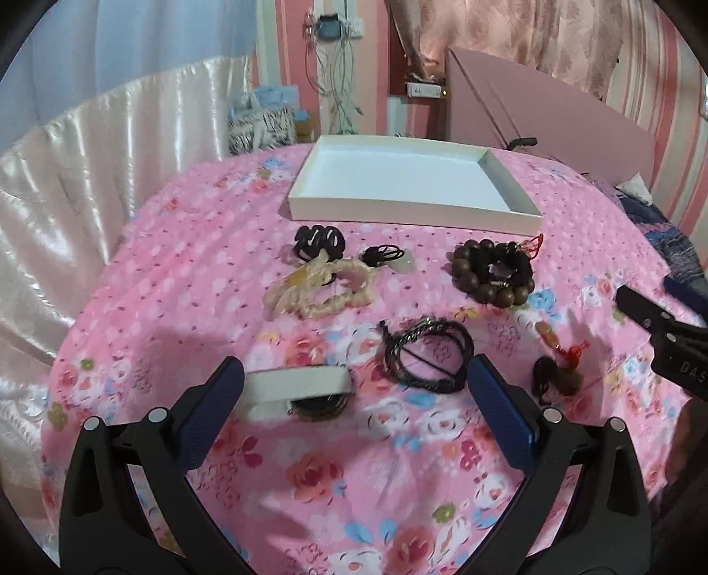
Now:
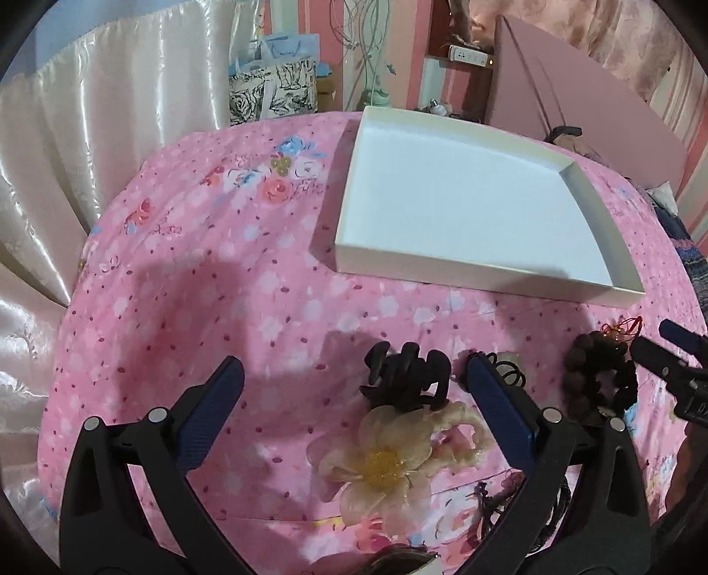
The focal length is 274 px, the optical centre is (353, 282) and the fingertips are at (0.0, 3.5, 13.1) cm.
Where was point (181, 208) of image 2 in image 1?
[200, 199]
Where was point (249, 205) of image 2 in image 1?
[244, 193]
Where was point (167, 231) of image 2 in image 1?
[190, 211]
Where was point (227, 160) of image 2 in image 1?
[229, 174]
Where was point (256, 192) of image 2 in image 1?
[248, 187]
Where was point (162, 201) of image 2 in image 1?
[186, 198]
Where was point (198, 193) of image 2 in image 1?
[211, 192]
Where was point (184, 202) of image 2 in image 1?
[202, 196]
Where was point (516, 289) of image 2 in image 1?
[413, 221]
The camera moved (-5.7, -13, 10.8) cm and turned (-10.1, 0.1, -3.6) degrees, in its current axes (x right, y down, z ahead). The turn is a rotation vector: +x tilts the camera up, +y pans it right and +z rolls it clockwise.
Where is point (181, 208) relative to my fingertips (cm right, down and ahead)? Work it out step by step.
In image 1: (200, 199)
Lens distortion: too large to triangulate
Depth by eye: about 22.3 cm
Right of the camera: about -16.9 cm
Down from the camera: about -7.2 cm
Offset = (right, down, depth) - fingertips = (-16.9, -7.2, 22.3) - (0.0, 3.5, 13.1) = (-16.9, -10.7, 9.2) cm
If I closed now, would that point be between the fingertips? no
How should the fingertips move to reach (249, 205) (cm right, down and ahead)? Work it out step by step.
In image 1: (244, 193)
Lens distortion: too large to triangulate
Depth by eye: about 22.1 cm
Right of the camera: about -9.1 cm
Down from the camera: about -6.7 cm
Offset = (right, down, depth) - fingertips = (-9.1, -6.7, 22.1) - (0.0, 3.5, 13.1) = (-9.1, -10.2, 9.0) cm
If I closed now, would that point be between the fingertips? no
